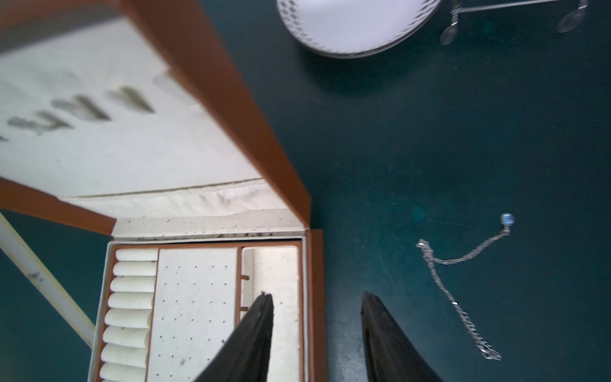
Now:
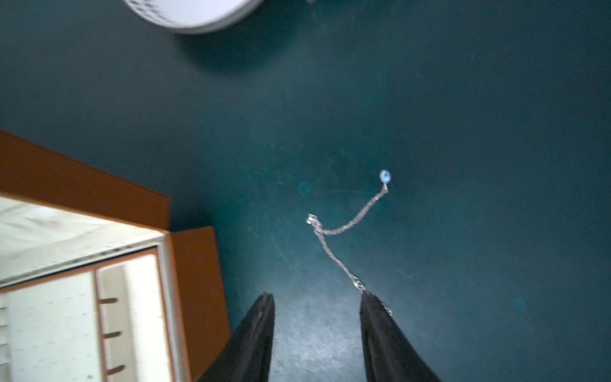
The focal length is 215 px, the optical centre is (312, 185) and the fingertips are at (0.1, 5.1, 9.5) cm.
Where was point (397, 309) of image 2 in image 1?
[507, 357]
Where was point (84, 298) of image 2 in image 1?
[225, 270]
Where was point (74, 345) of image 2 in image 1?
[213, 309]
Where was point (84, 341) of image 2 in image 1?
[222, 308]
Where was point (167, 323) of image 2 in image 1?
[303, 312]
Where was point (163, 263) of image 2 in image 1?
[304, 256]
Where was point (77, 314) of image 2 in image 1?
[219, 283]
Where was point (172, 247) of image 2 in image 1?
[310, 242]
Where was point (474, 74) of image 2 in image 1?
out of view
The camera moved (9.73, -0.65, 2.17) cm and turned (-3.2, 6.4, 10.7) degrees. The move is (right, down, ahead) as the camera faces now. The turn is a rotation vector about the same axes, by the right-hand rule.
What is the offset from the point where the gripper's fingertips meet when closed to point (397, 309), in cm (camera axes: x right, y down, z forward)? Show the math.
In image 1: (507, 357)
Lens distortion: small
With the camera's turn undone = (507, 357) rotated by (3.2, -6.4, -10.7) degrees = (485, 292)
Disparity in x = 485 − 397 = 88 px
Pixels from centre = 485 − 312 = 173 px
Depth = (focal length × move right − pixels from centre × move ahead) ÷ disparity = (215 × 9.73 − 173 × 2.17) ÷ 88 = (2091.95 − 375.41) ÷ 88 = 1716.54 ÷ 88 = 19.5 cm
Right of the camera ≈ 7.7 cm
Down from the camera ≈ 10.5 cm
Offset = (right, down, depth) − fingertips = (7.7, 10.5, 19.5) − (0.1, 5.1, 9.5) = (7.6, 5.4, 10.0) cm
Between the fingers? no
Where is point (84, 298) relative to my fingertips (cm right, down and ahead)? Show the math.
In image 1: (225, 270)
Lens distortion: small
With the camera's turn undone = (225, 270) rotated by (3.2, -6.4, -10.7) degrees = (215, 277)
Disparity in x = 215 − 84 = 131 px
Pixels from centre = 215 − 312 = -97 px
Depth = (focal length × move right − pixels from centre × move ahead) ÷ disparity = (215 × 9.73 − (-97) × 2.17) ÷ 131 = (2091.95 − (-210.49)) ÷ 131 = 2302.44 ÷ 131 = 17.6 cm
Right of the camera ≈ -18.8 cm
Down from the camera ≈ 8.7 cm
Offset = (right, down, depth) − fingertips = (-18.8, 8.7, 17.6) − (0.1, 5.1, 9.5) = (-18.9, 3.6, 8.1) cm
Between the fingers? no
